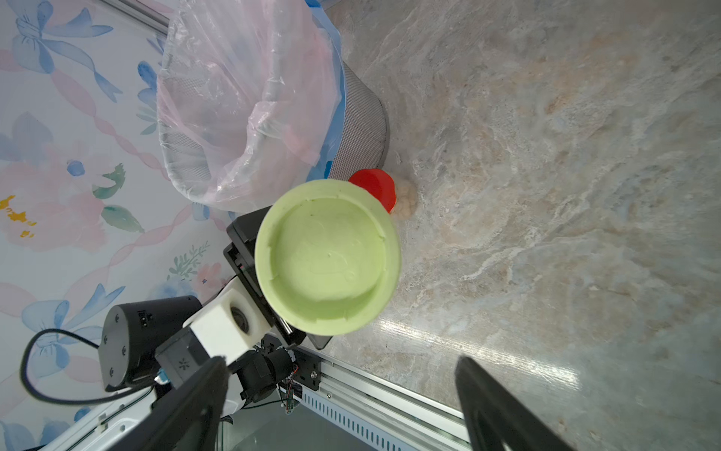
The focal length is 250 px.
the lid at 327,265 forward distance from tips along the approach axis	0.05m.
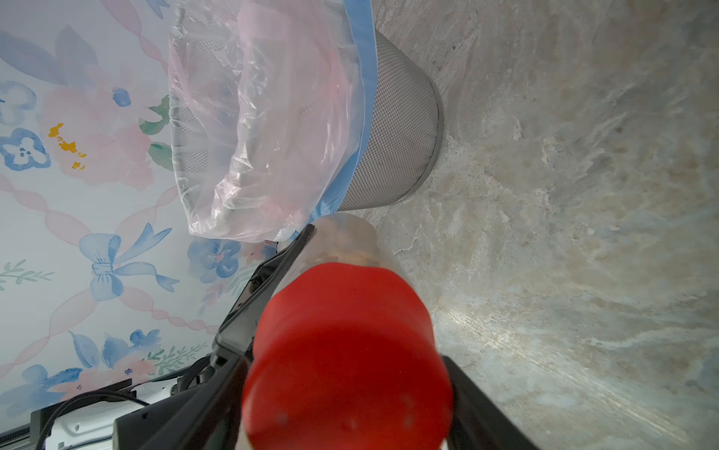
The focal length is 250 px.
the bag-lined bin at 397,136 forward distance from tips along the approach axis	0.23m.
